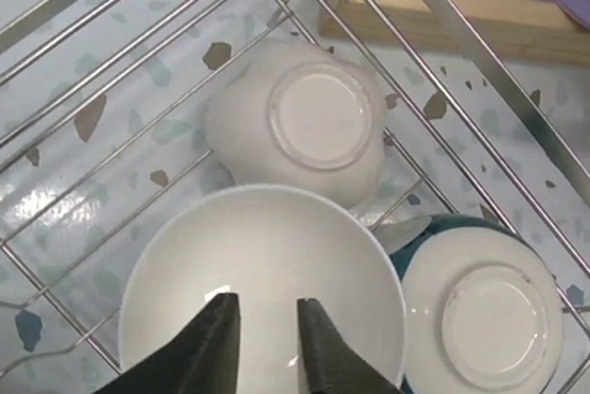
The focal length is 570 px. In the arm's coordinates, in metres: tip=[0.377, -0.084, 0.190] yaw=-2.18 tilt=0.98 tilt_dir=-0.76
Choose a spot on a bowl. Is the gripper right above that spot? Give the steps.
Bowl: pixel (275, 245)
Going straight down, the gripper lands at: (208, 294)
Offset right in the image ≈ 0.023 m
Offset up in the image ≈ 0.023 m
Image right, in the arm's axes = (cos(yaw), sin(yaw)) = (cos(-2.18), sin(-2.18)) = (-0.572, -0.820)
Image up, in the arm's axes = (-sin(yaw), cos(yaw)) = (0.820, -0.572)
Move = offset right * image right + offset up * image up = 0.023 * (-0.572, -0.820) + 0.023 * (0.820, -0.572) = (0.006, -0.032) m
New position = tip + move = (0.377, -0.084) + (0.006, -0.032) = (0.383, -0.116) m
Distance to move = sqrt(0.006^2 + (-0.032)^2) = 0.033 m
Lined up (within 0.02 m)? 0.033 >= 0.02, so no
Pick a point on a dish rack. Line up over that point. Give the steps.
Dish rack: pixel (24, 226)
Going straight down, the gripper lands at: (208, 294)
Offset right in the image ≈ -0.097 m
Offset up in the image ≈ 0.036 m
Image right, in the arm's axes = (cos(yaw), sin(yaw)) = (cos(-2.18), sin(-2.18)) = (-0.572, -0.820)
Image up, in the arm's axes = (-sin(yaw), cos(yaw)) = (0.820, -0.572)
Move = offset right * image right + offset up * image up = -0.097 * (-0.572, -0.820) + 0.036 * (0.820, -0.572) = (0.085, 0.059) m
New position = tip + move = (0.377, -0.084) + (0.085, 0.059) = (0.462, -0.025) m
Distance to move = sqrt(0.085^2 + 0.059^2) = 0.103 m
Lined up before moving (within 0.02 m)? 0.103 >= 0.02, so no
